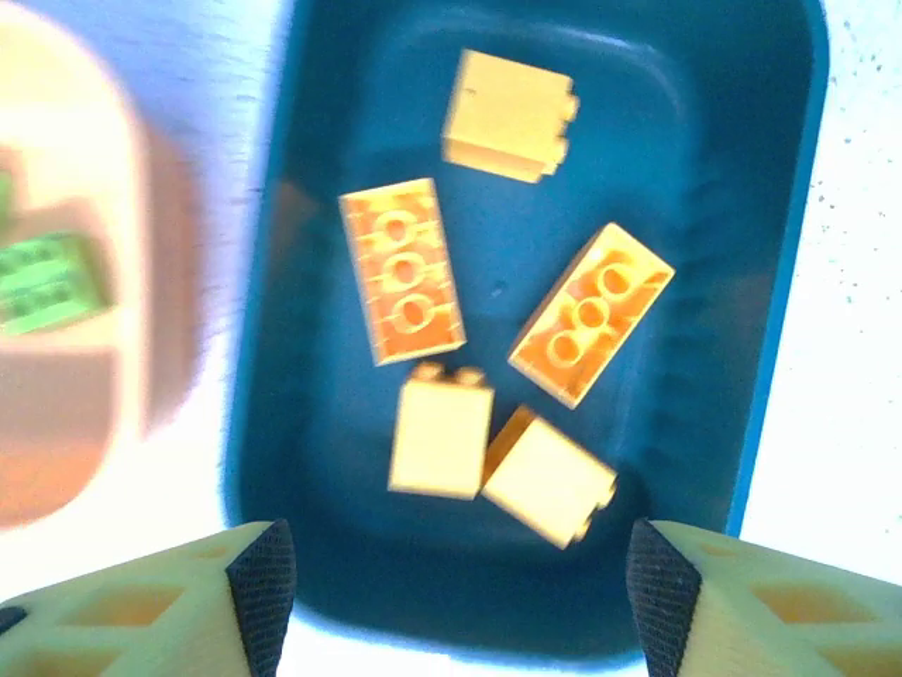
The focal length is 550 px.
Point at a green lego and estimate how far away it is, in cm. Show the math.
Pixel: (48, 285)
Edge pixels: (33, 238), (54, 324)
Size in the image = sqrt((54 - 33)**2 + (324 - 238)**2) = 89 px
Real size ~ 3.3 cm
Depth = focal length * real size / size in the image = 550 * 3.3 / 89 = 20.4 cm
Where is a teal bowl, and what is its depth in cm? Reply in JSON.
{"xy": [694, 130], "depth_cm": 22.6}
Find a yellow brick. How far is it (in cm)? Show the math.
Pixel: (546, 480)
Edge pixels: (518, 516), (573, 441)
Size in the image = sqrt((573 - 518)**2 + (516 - 441)**2) = 93 px
Real size ~ 3.4 cm
Depth = focal length * real size / size in the image = 550 * 3.4 / 93 = 20.1 cm
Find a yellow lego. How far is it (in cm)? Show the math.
Pixel: (612, 282)
Edge pixels: (537, 384), (640, 244)
Size in the image = sqrt((640 - 537)**2 + (384 - 244)**2) = 174 px
Real size ~ 6.6 cm
Depth = focal length * real size / size in the image = 550 * 6.6 / 174 = 20.9 cm
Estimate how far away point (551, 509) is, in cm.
20.4
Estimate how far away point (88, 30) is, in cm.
22.3
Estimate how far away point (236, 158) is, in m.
0.227
